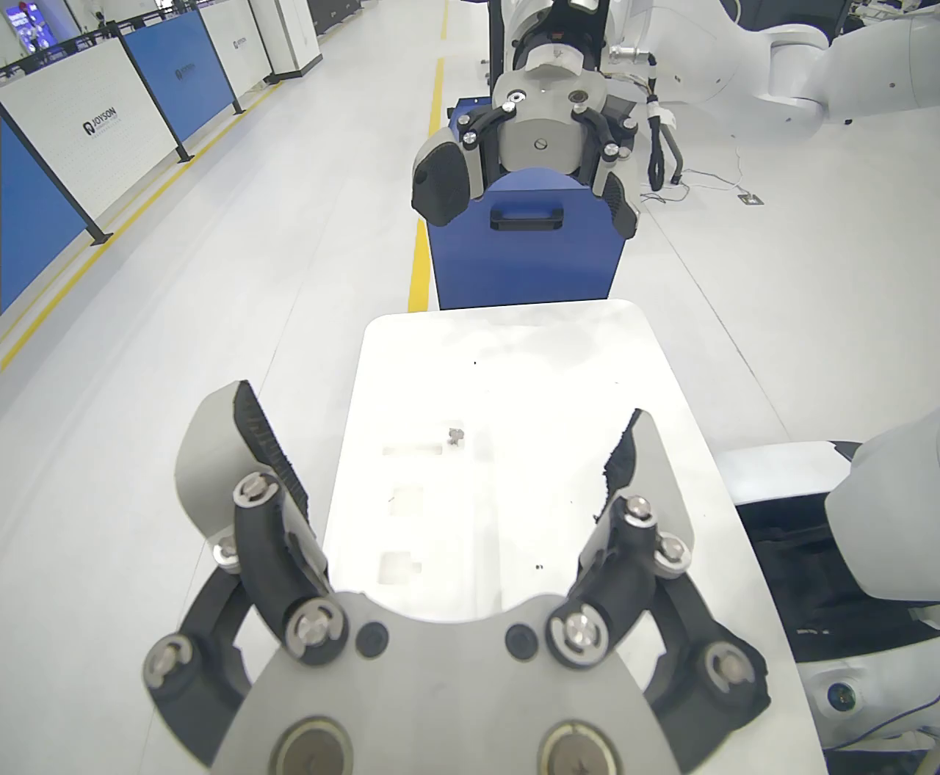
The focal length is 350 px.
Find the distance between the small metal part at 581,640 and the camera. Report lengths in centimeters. About 5.6 cm.
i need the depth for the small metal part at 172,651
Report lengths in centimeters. About 6.2 cm.
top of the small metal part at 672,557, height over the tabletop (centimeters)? About 43.3 cm.
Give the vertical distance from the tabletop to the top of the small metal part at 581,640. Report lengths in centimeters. About 45.0 cm.
